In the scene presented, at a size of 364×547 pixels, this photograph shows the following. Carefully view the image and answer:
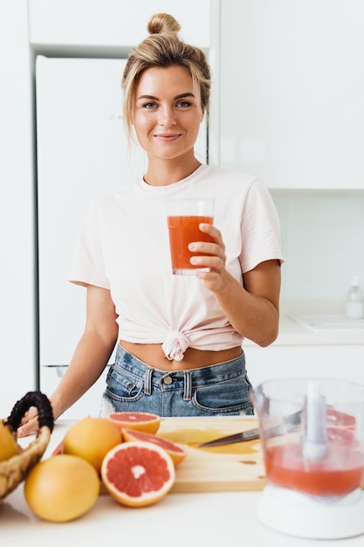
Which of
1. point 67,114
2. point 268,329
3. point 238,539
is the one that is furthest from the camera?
point 67,114

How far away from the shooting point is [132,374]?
4.89ft

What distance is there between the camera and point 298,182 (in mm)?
2686

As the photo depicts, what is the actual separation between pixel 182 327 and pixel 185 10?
1513 mm

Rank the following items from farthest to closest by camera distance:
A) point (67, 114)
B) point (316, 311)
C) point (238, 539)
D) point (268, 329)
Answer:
1. point (316, 311)
2. point (67, 114)
3. point (268, 329)
4. point (238, 539)

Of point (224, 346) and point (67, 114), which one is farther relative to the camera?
point (67, 114)

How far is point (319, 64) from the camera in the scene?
105 inches

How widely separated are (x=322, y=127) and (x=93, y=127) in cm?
91

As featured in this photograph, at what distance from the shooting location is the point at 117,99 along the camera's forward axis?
2461 mm

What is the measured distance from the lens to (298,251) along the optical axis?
3.10 m

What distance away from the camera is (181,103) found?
1525mm

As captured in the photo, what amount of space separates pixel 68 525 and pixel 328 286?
8.09 feet

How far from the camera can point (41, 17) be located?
2.46m

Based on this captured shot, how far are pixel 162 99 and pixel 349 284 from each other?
6.20ft

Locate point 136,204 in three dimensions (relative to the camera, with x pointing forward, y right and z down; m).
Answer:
(1.62, -0.11, -0.17)

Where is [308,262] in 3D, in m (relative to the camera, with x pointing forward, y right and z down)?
(3.11, 0.59, -0.05)

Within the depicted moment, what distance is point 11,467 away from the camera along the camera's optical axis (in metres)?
0.79

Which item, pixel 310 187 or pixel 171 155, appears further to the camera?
pixel 310 187

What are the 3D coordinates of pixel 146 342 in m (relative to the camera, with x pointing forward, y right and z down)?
(1.49, -0.08, 0.15)

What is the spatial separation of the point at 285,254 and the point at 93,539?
241 centimetres

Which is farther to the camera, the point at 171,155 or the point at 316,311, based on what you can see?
the point at 316,311

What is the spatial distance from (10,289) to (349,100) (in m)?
1.53

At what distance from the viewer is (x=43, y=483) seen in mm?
798
